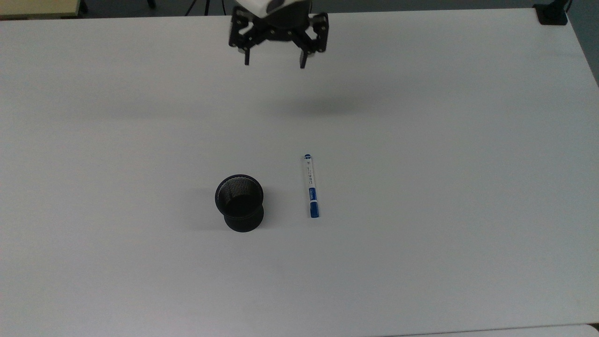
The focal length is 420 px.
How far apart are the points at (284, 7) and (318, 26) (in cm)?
9.3
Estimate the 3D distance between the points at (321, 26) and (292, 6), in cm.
8.0
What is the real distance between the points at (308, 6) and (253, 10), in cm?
10.1
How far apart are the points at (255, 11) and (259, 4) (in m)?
0.012
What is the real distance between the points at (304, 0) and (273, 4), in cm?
6.7
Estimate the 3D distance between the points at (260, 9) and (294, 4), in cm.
7.1
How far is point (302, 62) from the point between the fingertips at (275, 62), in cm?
4.5
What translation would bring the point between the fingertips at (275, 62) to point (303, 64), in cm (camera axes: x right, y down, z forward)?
4.7, 0.5, -0.9
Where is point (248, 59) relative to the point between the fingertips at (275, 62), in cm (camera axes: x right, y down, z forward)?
-4.2, 0.2, -2.7
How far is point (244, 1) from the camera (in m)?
0.497
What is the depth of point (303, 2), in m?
0.549
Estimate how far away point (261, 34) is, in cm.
61.9
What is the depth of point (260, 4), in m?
0.489
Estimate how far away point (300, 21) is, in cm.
58.1
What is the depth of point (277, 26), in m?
0.577
